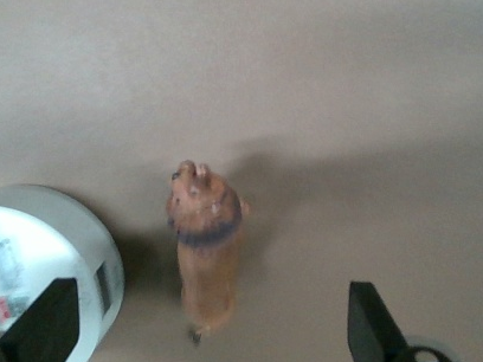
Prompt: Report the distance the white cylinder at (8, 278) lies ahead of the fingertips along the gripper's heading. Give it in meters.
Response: ~0.089 m

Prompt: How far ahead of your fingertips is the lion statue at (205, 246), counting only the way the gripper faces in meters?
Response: ~0.038 m

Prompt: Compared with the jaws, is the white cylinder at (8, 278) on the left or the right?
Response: left

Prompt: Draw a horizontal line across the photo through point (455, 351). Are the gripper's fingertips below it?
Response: no

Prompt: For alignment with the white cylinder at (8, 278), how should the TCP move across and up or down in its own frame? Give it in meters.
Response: 0.121 m left, 0.026 m down

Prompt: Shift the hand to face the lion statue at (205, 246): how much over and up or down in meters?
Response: 0.006 m left, 0.010 m up

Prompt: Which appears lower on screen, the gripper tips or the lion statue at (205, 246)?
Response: the gripper tips

